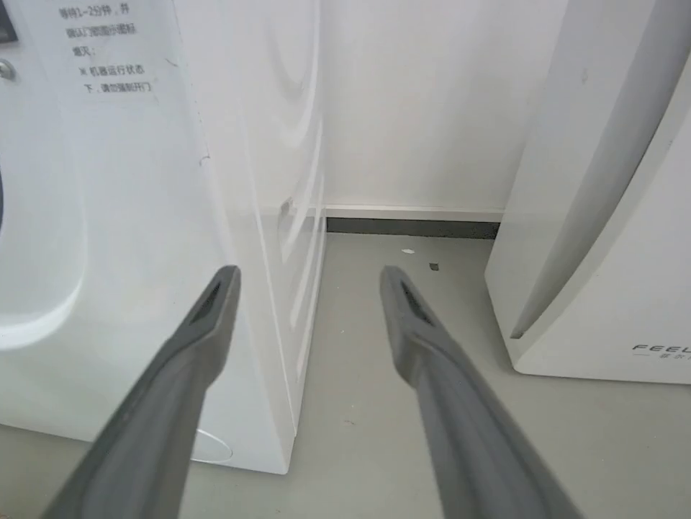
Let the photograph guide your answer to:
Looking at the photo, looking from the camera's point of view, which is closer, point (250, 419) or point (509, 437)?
point (509, 437)

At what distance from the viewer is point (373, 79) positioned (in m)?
0.605

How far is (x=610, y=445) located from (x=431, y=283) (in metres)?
0.338

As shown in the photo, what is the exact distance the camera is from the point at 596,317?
44.0 centimetres

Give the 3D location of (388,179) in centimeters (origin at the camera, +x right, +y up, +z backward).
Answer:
(8.4, 16.0, -72.4)

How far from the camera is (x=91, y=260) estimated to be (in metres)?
0.197

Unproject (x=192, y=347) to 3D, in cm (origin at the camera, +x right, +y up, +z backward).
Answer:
(-3.4, -2.0, -7.6)

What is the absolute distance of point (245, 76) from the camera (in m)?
0.196

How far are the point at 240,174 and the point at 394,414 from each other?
42.8 centimetres

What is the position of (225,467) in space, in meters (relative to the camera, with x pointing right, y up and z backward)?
(-0.154, -0.269, -0.442)

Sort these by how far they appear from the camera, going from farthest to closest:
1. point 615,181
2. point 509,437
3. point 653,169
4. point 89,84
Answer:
point 615,181
point 653,169
point 89,84
point 509,437

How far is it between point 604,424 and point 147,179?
2.016 ft

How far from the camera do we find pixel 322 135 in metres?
0.627

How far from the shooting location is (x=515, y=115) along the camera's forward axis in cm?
62.9

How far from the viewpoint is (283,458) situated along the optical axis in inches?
15.09

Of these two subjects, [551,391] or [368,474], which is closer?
[368,474]

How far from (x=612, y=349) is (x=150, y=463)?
0.573 meters

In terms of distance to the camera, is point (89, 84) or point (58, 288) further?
point (58, 288)

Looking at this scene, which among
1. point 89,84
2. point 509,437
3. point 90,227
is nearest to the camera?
point 509,437

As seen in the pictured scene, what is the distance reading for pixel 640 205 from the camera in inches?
13.14

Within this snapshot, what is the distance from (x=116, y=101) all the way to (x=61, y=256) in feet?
0.498

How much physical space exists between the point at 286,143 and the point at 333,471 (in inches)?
15.61

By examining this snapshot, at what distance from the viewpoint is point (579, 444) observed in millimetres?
485
